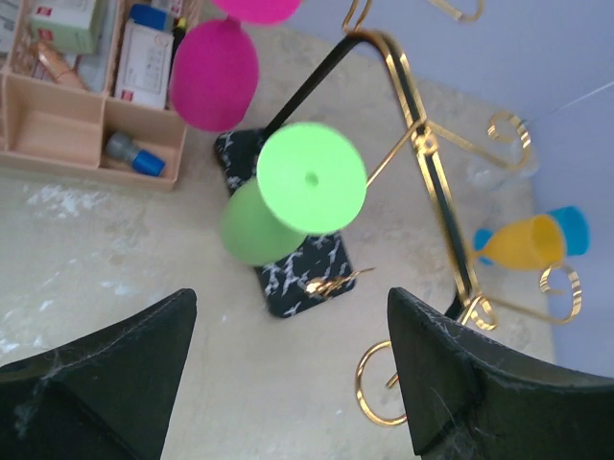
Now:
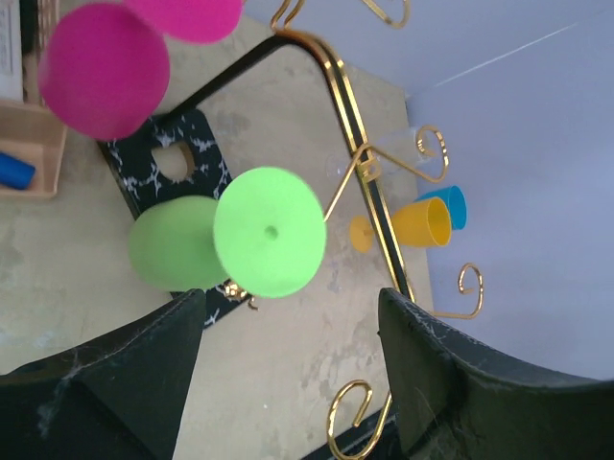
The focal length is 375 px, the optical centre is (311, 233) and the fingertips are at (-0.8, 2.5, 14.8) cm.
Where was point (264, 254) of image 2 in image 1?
[305, 198]
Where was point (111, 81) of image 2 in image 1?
[211, 79]
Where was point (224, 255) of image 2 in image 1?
[268, 197]
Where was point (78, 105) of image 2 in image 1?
[189, 101]
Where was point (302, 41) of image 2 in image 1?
[367, 38]
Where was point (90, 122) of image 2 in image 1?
[198, 116]
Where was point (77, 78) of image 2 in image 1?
[189, 78]
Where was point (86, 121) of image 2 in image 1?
[195, 115]
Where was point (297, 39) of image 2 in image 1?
[363, 37]
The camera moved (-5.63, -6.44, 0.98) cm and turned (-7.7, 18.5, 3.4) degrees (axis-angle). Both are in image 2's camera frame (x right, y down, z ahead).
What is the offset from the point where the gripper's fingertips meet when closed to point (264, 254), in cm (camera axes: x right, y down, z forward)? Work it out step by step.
Same point in image 1: (305, 198)
Lens distortion: small
With the camera's turn undone = (305, 198) rotated by (7.7, -18.5, -3.4) degrees = (173, 146)
Parallax in y = 146 - 254 = -108 px
Pixels from centre = 146 - 233 = -87 px
Depth = (focal length * move down - pixels from centre * move ahead) / parallax = (375 * (-6.44) - (-87) * 0.98) / (-108) = (-2415 - (-85.26)) / (-108) = -2329.74 / (-108) = 21.6 cm
Right of the camera = (x - centre x) * depth / focal length = (264 - 311) * 21.6 / 375 = -2.7 cm
Down from the camera = (y - centre y) * depth / focal length = (254 - 233) * 21.6 / 375 = 1.2 cm
Offset = (right, down, depth) - fingertips = (-2.7, 1.2, 21.6) - (-0.8, 2.5, 14.8) = (-1.9, -1.3, 6.8) cm
Between the fingers? no
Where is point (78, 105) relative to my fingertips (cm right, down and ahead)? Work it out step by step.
Same point in image 1: (189, 101)
Lens distortion: small
With the camera's turn undone = (189, 101) rotated by (7.7, -18.5, -3.4) degrees = (6, 22)
Parallax in y = 22 - 105 = -83 px
Pixels from centre = 22 - 233 = -211 px
Depth = (focal length * move down - pixels from centre * move ahead) / parallax = (375 * (-6.44) - (-211) * 0.98) / (-83) = (-2415 - (-206.78)) / (-83) = -2208.22 / (-83) = 26.6 cm
Right of the camera ≈ -16.9 cm
Down from the camera ≈ -9.2 cm
Offset = (right, down, depth) - fingertips = (-16.9, -9.2, 26.6) - (-0.8, 2.5, 14.8) = (-16.1, -11.7, 11.8) cm
Between the fingers? no
